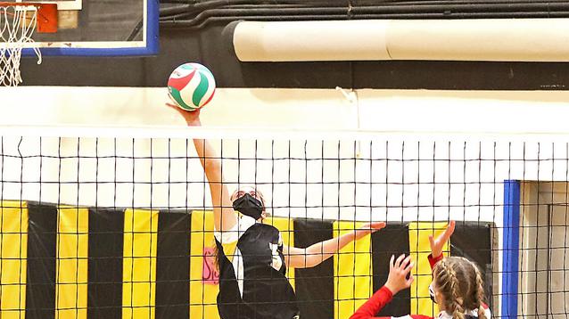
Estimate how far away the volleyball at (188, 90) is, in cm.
1039.1
